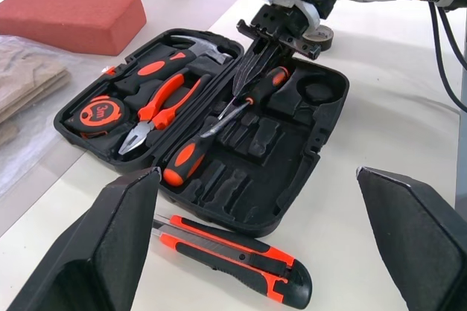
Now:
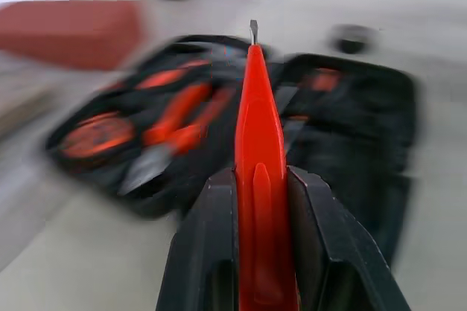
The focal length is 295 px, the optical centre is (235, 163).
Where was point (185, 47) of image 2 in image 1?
[175, 40]
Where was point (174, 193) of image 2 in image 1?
[149, 157]
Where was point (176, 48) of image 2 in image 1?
[166, 40]
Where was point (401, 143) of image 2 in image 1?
[322, 130]
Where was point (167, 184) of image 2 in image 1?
[145, 151]
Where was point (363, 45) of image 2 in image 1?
[325, 43]
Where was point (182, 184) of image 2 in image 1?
[154, 151]
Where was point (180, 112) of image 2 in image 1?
[161, 98]
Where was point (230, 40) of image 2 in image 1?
[211, 35]
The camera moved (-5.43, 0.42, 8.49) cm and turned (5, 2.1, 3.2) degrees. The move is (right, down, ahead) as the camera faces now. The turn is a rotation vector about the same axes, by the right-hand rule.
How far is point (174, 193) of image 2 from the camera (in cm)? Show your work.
Same point in image 1: (149, 157)
Lens distortion: small
Without the rotation = (149, 157) rotated by (-5, -2.1, -3.2) degrees = (137, 188)
Parallax in x = 137 - 174 = -37 px
Pixels from centre = 137 - 235 = -98 px
Depth = (focal length · move right - pixels from centre · move ahead) / parallax = (295 · (-5.43) - (-98) · 8.49) / (-37) = (-1601.85 - (-832.02)) / (-37) = -769.83 / (-37) = 20.8 cm
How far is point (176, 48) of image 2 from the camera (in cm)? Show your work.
Same point in image 1: (166, 40)
Lens distortion: small
Without the rotation = (166, 40) rotated by (-5, -2.1, -3.2) degrees = (151, 72)
Parallax in x = 151 - 176 = -25 px
Pixels from centre = 151 - 235 = -84 px
Depth = (focal length · move right - pixels from centre · move ahead) / parallax = (295 · (-5.43) - (-84) · 8.49) / (-25) = (-1601.85 - (-713.16)) / (-25) = -888.69 / (-25) = 35.5 cm
